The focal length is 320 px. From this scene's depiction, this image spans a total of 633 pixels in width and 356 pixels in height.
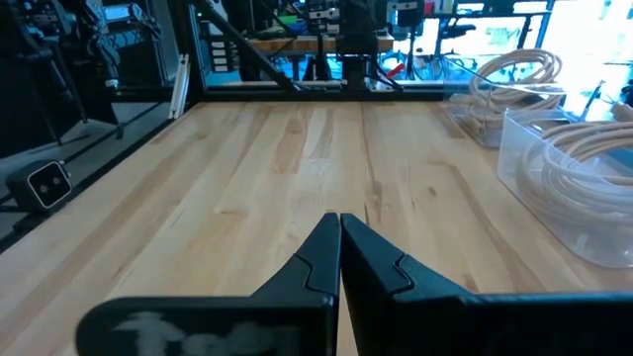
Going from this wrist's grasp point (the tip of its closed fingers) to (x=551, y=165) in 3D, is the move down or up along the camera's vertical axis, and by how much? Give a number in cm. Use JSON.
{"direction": "up", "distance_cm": 2.9}

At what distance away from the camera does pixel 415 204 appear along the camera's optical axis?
0.367 m

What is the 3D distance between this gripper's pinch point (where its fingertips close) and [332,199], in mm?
273

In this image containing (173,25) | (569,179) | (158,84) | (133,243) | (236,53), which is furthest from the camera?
(236,53)

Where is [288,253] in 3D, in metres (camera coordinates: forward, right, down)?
(0.305, -0.025, 0.073)

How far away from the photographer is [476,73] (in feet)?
1.884

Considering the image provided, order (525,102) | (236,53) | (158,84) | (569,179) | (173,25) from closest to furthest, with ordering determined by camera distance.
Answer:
(569,179)
(525,102)
(173,25)
(158,84)
(236,53)

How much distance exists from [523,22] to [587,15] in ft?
2.184

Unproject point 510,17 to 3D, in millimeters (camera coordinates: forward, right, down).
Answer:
(4120, 2548, -2066)

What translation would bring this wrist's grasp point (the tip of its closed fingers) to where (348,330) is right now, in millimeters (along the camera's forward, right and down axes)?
(130, 15, 97)

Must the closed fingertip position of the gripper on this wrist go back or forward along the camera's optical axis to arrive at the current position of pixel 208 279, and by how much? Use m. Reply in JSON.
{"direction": "forward", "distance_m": 0.179}

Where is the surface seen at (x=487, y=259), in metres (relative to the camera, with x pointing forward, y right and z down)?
(0.292, 0.158, 0.076)

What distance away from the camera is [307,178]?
1.393 feet

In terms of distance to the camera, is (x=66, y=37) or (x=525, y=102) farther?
(x=66, y=37)

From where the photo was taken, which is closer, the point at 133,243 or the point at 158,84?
the point at 133,243

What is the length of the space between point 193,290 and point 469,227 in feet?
0.899

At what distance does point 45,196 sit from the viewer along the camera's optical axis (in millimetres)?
354

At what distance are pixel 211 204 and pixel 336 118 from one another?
0.330 metres

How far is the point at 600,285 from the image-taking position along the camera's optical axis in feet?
0.865

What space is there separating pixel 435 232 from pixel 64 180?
429mm

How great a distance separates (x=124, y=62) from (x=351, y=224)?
35.94 inches

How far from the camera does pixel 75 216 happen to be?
0.365 metres

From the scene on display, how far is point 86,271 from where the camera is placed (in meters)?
0.300

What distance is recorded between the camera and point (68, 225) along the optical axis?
0.351 meters

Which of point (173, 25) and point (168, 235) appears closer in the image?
point (168, 235)

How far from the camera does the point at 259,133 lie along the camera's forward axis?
56.6 centimetres

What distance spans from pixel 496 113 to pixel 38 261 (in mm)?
617
